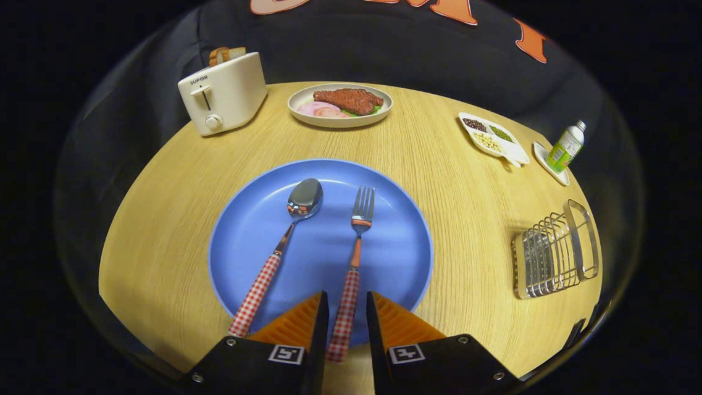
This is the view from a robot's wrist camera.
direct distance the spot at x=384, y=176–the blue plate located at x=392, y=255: 9.4 centimetres.
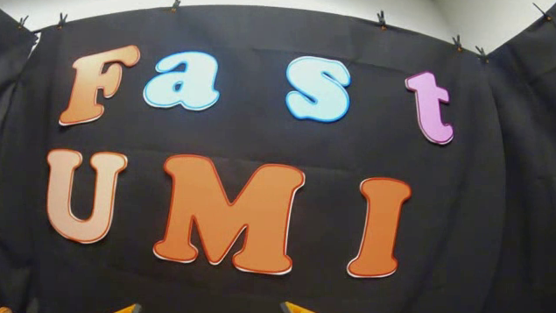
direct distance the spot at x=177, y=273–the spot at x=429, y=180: 76.7 centimetres.
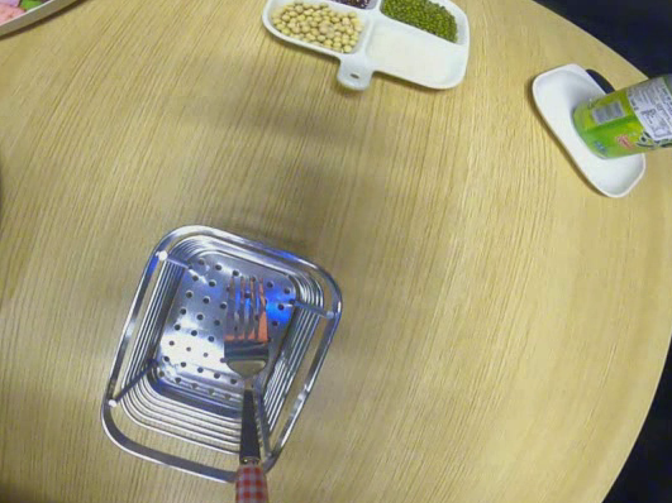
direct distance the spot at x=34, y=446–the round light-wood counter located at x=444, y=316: 30.6 centimetres.
